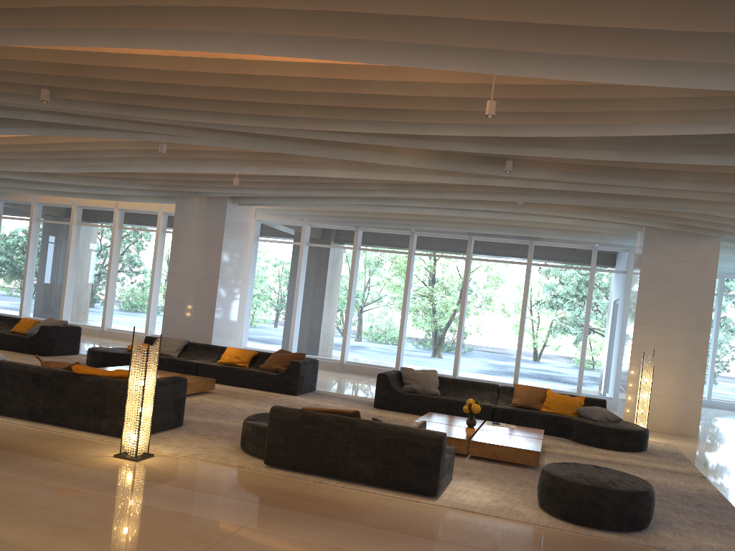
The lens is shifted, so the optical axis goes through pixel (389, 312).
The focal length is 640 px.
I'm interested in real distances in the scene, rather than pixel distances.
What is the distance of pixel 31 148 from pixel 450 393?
8797 millimetres

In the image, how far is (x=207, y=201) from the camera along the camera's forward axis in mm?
13664

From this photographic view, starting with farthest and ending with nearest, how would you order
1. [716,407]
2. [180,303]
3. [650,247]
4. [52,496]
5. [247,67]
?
1. [716,407]
2. [180,303]
3. [650,247]
4. [247,67]
5. [52,496]

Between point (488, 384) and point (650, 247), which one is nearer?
point (488, 384)

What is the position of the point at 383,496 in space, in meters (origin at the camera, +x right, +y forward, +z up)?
(-0.05, 5.49, -1.59)

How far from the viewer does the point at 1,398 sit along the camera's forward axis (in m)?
6.78

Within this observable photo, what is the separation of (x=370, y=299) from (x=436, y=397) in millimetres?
5812

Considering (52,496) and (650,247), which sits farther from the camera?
(650,247)

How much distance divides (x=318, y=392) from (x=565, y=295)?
6.24m

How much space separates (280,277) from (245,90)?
9433 mm

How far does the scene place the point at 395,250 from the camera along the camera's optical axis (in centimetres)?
1531

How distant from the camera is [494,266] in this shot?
14677 millimetres

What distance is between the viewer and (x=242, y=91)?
22.5 feet

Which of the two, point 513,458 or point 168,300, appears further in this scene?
point 168,300

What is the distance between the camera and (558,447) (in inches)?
339

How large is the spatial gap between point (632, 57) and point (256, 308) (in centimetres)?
1289

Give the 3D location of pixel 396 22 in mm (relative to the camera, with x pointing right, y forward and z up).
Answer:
(52, 4696, 2138)

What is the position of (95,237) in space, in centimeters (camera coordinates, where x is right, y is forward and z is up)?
(-810, 1755, 205)

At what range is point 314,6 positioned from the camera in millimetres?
4521

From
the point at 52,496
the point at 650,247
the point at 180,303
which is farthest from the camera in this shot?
the point at 180,303

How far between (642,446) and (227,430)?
567 centimetres

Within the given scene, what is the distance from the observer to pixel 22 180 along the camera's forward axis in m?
15.0

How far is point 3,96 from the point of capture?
7386 mm
